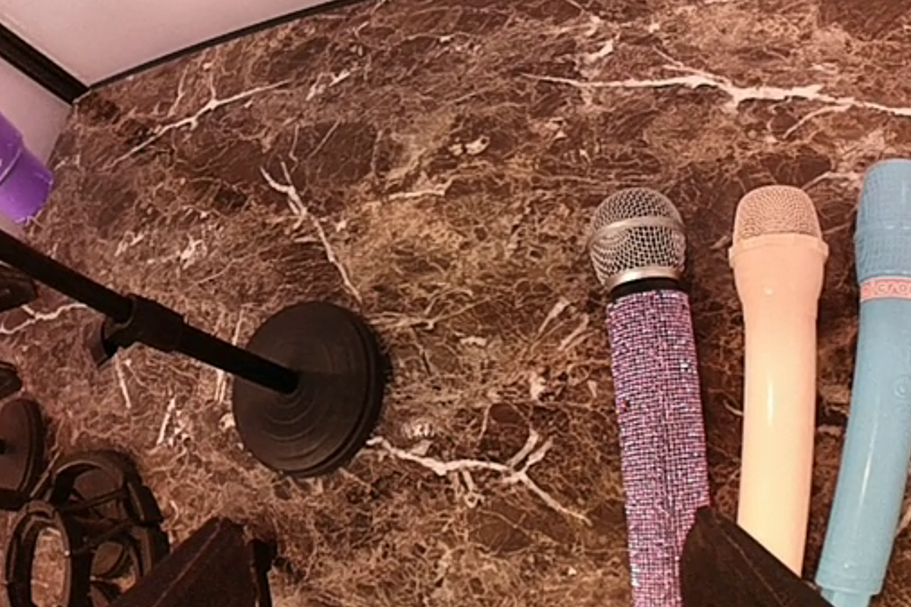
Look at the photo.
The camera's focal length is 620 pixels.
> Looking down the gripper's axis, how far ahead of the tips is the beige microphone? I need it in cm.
Approximately 16.4 centimeters.
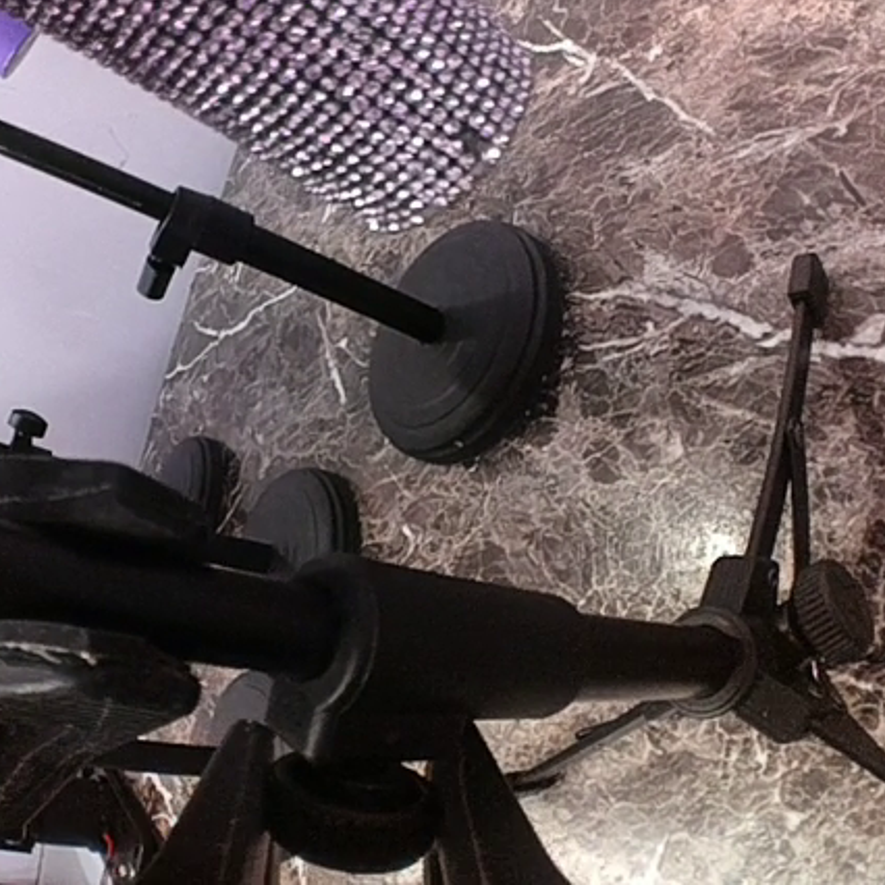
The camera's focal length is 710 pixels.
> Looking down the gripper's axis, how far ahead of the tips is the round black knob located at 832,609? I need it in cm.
Approximately 2.3 centimeters.
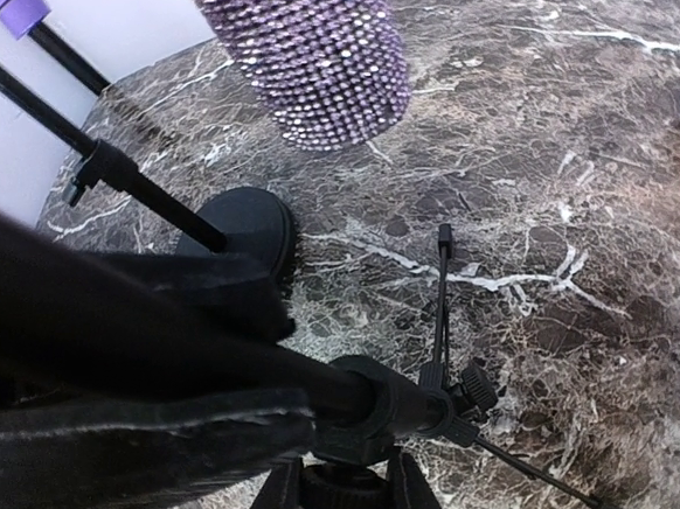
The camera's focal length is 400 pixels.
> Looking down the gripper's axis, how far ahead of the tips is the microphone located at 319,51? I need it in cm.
Approximately 1.5 centimeters.
